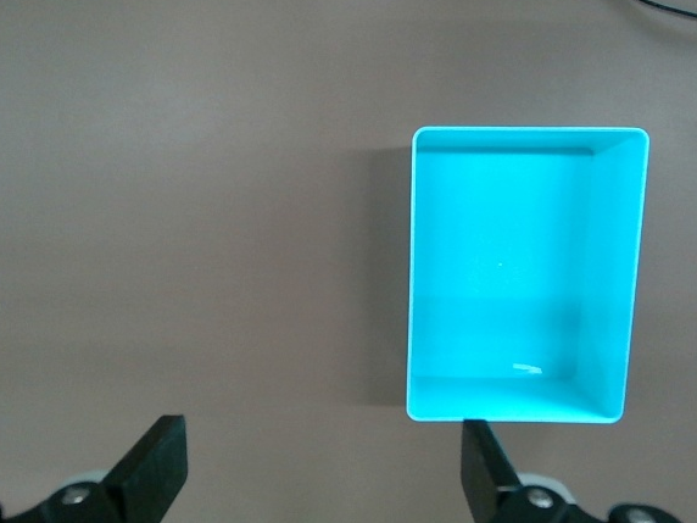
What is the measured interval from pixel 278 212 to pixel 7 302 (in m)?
0.382

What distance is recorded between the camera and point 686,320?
0.591 metres

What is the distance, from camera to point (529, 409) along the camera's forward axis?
1.760 feet

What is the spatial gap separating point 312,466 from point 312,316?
0.210 meters

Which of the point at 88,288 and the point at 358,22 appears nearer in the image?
the point at 358,22

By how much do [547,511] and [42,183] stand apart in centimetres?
68.2

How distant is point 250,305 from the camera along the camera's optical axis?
0.615m

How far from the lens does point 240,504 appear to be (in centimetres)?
65.8

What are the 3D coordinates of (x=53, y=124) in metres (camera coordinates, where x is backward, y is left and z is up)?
(-0.592, 0.369, 0.171)

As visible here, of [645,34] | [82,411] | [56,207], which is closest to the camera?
[645,34]

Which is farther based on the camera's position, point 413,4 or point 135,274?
point 135,274

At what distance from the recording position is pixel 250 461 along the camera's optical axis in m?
0.647

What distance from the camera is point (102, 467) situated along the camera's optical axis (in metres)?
0.659

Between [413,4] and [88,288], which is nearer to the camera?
[413,4]

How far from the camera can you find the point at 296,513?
0.656 meters

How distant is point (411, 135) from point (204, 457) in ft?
1.671

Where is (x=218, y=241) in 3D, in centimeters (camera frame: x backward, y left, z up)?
(-60.5, 16.5, 2.5)

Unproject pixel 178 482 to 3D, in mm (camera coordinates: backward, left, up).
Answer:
(-147, 53, -68)

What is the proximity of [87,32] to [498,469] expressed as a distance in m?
0.667

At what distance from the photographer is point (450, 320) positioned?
0.606 metres

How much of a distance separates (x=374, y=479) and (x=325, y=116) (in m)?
0.484

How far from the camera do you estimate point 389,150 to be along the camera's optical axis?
57.8 cm

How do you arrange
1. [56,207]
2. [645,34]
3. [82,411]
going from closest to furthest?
[645,34], [56,207], [82,411]
